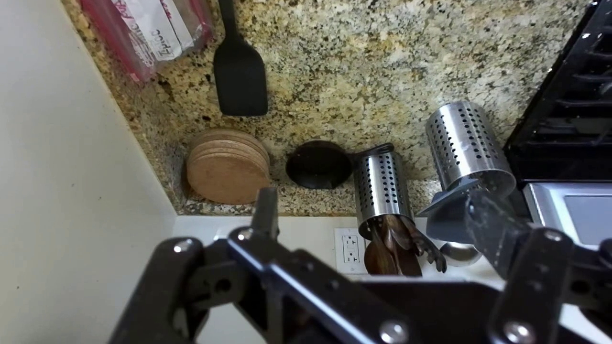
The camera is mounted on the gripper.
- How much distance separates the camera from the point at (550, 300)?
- about 3.2 inches
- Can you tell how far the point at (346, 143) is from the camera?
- about 31.5 inches
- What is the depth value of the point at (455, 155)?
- about 25.5 inches
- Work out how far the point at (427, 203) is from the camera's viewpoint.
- about 34.4 inches
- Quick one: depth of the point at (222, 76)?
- about 25.9 inches
